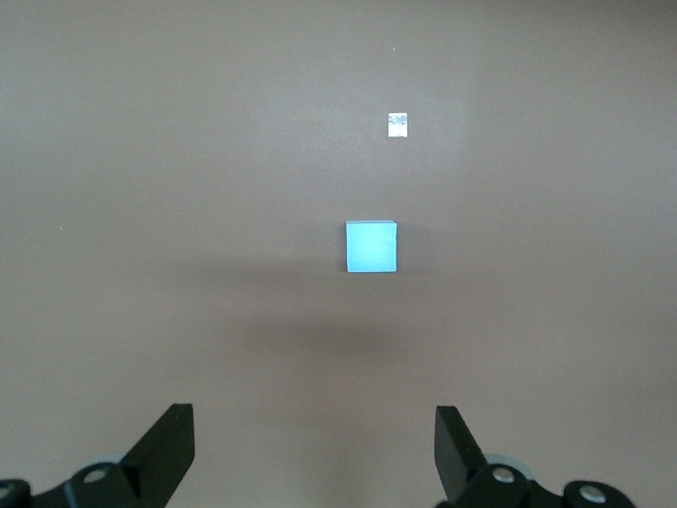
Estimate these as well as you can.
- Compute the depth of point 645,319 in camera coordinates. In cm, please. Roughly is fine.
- 58 cm, roughly.
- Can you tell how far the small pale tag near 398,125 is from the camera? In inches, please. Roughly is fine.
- Roughly 21 in.
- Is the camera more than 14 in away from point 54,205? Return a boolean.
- True
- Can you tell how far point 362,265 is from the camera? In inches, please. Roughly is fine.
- About 20 in.
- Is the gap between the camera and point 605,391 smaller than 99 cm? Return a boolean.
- True
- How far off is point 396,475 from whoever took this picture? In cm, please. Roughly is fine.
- Around 63 cm.
